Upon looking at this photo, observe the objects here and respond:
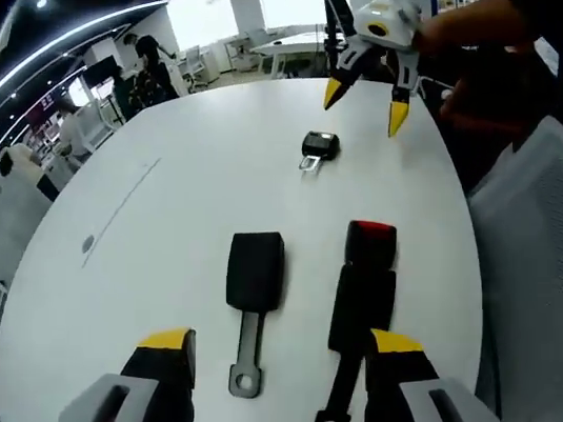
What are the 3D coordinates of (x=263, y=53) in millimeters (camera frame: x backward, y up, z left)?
(-1656, 1444, 158)

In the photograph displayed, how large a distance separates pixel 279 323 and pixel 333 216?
0.135 m

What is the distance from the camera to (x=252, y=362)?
0.160 m

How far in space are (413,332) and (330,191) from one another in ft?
0.636

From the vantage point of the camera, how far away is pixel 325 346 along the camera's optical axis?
16.5 cm

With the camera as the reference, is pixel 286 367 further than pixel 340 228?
No

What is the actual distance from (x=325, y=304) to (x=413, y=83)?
11.44 inches

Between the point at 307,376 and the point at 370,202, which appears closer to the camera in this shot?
the point at 307,376

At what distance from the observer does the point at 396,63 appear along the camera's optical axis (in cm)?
23.3

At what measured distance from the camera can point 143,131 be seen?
24.31 inches

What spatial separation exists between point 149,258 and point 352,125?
0.403 m

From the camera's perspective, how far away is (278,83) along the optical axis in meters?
0.627

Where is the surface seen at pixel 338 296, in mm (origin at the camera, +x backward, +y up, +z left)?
(-167, -69, -46)

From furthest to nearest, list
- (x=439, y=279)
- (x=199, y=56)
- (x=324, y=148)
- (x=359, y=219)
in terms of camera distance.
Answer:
(x=199, y=56) → (x=324, y=148) → (x=359, y=219) → (x=439, y=279)

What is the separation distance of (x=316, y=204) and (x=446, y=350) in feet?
0.731

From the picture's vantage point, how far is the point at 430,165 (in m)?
0.287

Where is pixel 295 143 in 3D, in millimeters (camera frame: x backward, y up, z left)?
(-368, 115, -23)

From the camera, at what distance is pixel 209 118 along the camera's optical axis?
525 millimetres

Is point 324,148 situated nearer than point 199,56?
Yes

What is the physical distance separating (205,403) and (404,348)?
0.181 m

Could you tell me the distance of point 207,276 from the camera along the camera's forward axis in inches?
9.09

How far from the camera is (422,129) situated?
1.165ft

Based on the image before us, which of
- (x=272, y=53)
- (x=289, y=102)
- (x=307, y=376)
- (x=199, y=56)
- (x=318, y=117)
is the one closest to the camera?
(x=307, y=376)
